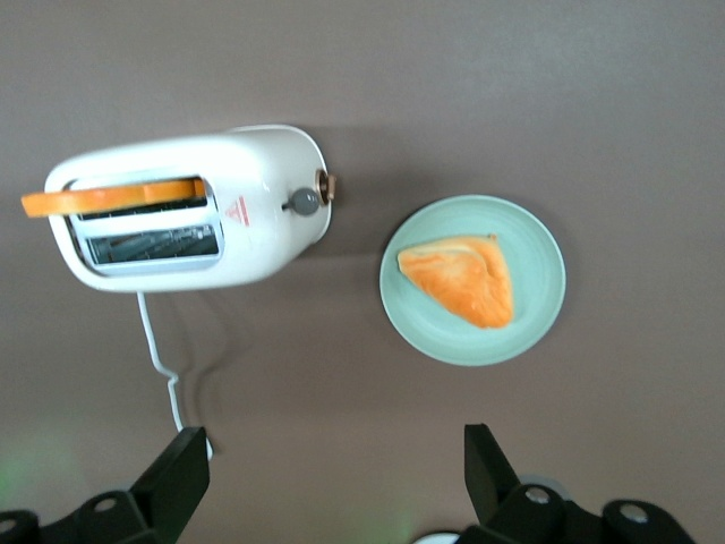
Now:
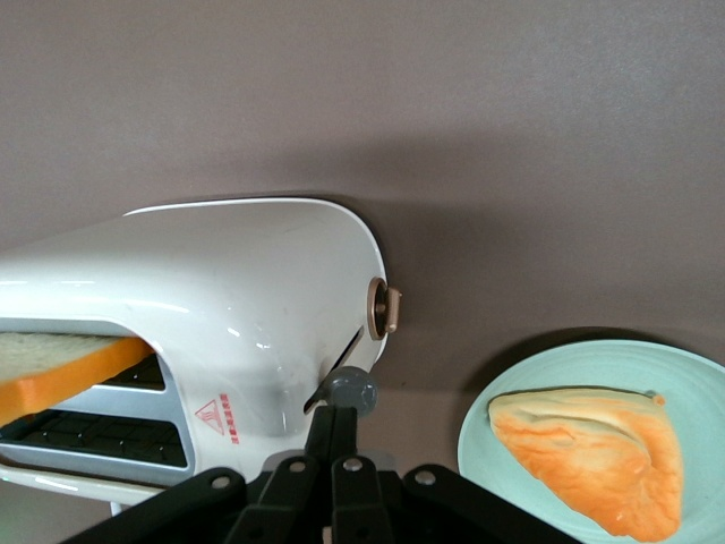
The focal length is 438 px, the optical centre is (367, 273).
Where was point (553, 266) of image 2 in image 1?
[427, 160]
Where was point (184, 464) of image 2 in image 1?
[216, 251]
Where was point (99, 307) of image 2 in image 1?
[173, 157]
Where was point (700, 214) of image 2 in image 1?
[502, 121]
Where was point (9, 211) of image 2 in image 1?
[54, 153]
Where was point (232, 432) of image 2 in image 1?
[246, 219]
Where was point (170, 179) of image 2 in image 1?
[180, 121]
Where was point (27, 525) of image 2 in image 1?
[59, 418]
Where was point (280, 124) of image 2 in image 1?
[255, 79]
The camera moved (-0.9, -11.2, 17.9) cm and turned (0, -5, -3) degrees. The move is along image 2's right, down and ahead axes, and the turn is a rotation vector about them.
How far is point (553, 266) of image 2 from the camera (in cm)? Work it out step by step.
Same point in image 1: (427, 160)
Lens distortion: small
With the camera's turn undone = (427, 160) rotated by (0, 5, 3) degrees = (472, 162)
Disparity in y = 162 - 266 = -104 px
Pixels from centre = 162 - 273 = -111 px
Depth = (focal length * move down - pixels from centre * move ahead) / disparity = (438 * (-11.2) - (-111) * 17.9) / (-104) = (-4905.6 - (-1986.9)) / (-104) = -2918.7 / (-104) = 28.1 cm
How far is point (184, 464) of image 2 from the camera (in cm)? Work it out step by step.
Same point in image 1: (216, 251)
Lens distortion: small
With the camera's turn undone = (216, 251) rotated by (0, 5, 3) degrees = (259, 245)
Disparity in y = 245 - 464 = -219 px
Pixels from centre = 245 - 273 = -28 px
Depth = (focal length * move down - pixels from centre * move ahead) / disparity = (438 * (-11.2) - (-28) * 17.9) / (-219) = (-4905.6 - (-501.2)) / (-219) = -4404.4 / (-219) = 20.1 cm
